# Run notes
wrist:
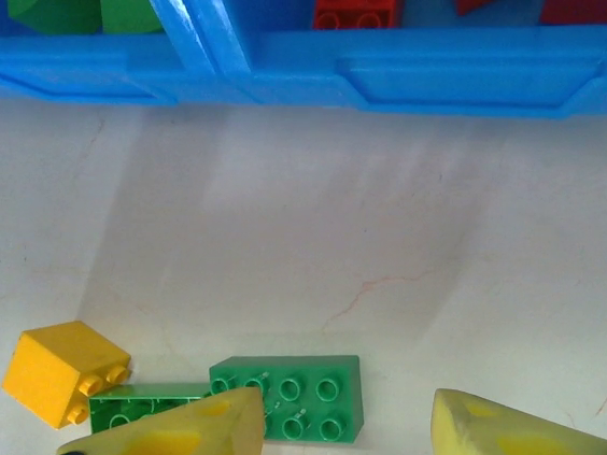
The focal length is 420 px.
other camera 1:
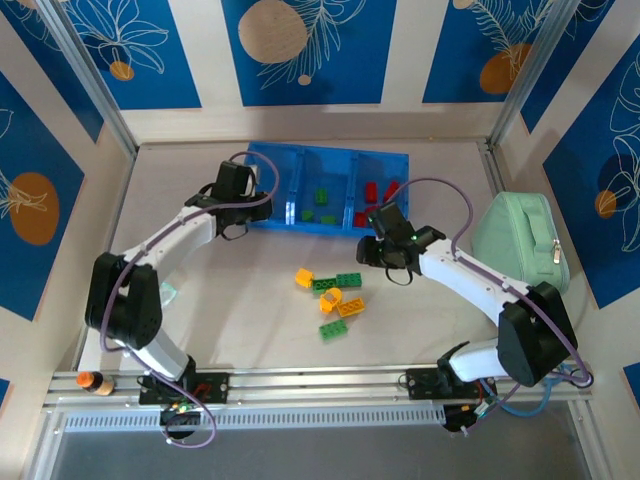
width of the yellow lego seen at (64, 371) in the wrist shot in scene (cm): 4.5
